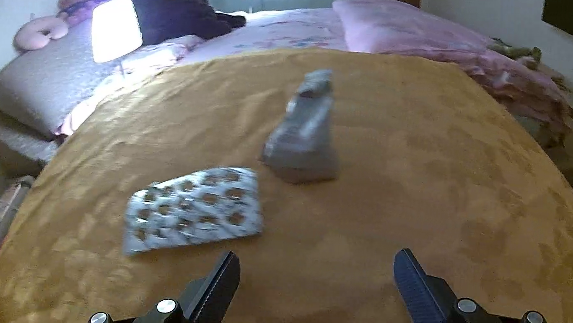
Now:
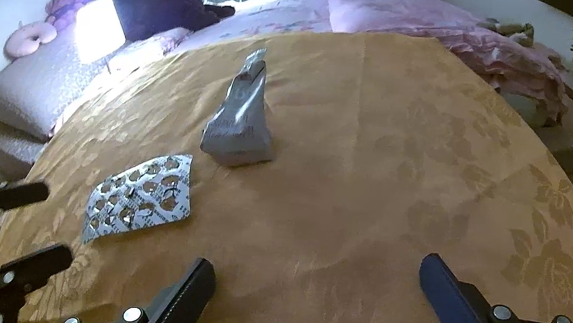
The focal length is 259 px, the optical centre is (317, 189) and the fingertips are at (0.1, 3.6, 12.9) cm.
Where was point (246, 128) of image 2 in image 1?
[315, 146]
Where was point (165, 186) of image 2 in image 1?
[228, 199]
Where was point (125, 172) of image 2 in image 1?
[173, 181]
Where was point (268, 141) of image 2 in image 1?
[334, 160]
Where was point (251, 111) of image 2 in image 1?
[320, 130]
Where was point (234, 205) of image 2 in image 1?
[307, 221]
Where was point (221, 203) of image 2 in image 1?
[293, 219]
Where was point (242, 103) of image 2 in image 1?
[306, 120]
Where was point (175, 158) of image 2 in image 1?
[234, 170]
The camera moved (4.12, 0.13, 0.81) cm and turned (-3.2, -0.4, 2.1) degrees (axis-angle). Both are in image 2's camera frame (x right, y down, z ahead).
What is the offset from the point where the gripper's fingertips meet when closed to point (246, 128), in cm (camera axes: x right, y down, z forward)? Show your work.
Match in image 1: (315, 146)
Lens distortion: small
Without the rotation = (315, 146) rotated by (3.2, 0.4, -2.1) degrees = (315, 131)
Disparity in x = 315 - 246 = 69 px
Pixels from centre = 315 - 317 = -2 px
Depth = (focal length × move right - pixels from centre × move ahead) / disparity = (259 × 4.12 - (-2) × 0.81) / 69 = (1067.08 - (-1.62)) / 69 = 1068.7 / 69 = 15.5 cm
Right of the camera ≈ -4.5 cm
Down from the camera ≈ -3.8 cm
Offset = (right, down, depth) - fingertips = (-4.5, -3.8, 15.5) - (0.1, 3.6, 12.9) = (-4.6, -7.4, 2.6) cm
Between the fingers? no
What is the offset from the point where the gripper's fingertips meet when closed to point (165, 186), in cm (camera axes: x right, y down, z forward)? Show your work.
Match in image 1: (228, 199)
Lens distortion: too large to triangulate
Estimated depth ≈ 13.6 cm
Right of the camera ≈ -9.1 cm
Down from the camera ≈ -0.2 cm
Offset = (right, down, depth) - fingertips = (-9.1, -0.2, 13.6) - (0.1, 3.6, 12.9) = (-9.2, -3.8, 0.7) cm
Between the fingers? no
